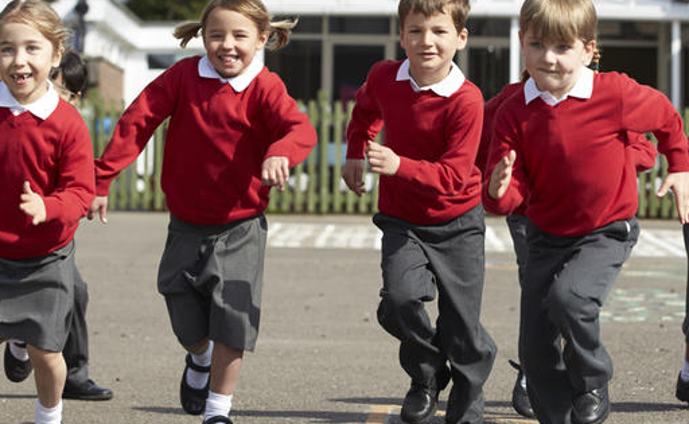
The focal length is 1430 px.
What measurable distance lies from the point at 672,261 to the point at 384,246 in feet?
30.2

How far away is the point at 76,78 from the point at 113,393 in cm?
170

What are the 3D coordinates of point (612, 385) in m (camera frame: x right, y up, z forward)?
(1.42, -0.92, 7.52)

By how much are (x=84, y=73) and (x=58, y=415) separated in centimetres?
254

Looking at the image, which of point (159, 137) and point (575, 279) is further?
point (159, 137)

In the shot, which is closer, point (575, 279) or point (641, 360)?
point (575, 279)

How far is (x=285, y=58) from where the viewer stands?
28.7 meters

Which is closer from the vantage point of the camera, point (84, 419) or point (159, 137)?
point (84, 419)

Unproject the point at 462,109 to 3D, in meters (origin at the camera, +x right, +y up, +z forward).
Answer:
(0.48, 0.42, 5.82)

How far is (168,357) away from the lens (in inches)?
339

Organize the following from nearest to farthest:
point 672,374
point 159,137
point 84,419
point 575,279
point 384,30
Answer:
1. point 575,279
2. point 84,419
3. point 672,374
4. point 159,137
5. point 384,30

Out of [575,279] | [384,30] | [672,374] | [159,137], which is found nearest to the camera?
[575,279]

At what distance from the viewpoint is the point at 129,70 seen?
42.7m

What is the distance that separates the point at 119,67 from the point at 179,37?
3044 cm

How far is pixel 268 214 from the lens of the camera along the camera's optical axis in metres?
21.4

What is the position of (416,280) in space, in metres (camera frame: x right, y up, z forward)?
(0.30, -0.29, 5.93)

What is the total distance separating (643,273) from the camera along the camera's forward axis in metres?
13.4

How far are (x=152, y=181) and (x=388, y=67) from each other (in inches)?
633

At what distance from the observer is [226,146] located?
19.4 feet

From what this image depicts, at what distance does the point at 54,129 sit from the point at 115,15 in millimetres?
32800

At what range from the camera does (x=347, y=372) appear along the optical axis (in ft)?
26.4

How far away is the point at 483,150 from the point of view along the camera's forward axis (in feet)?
22.0

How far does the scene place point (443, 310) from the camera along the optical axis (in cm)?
606
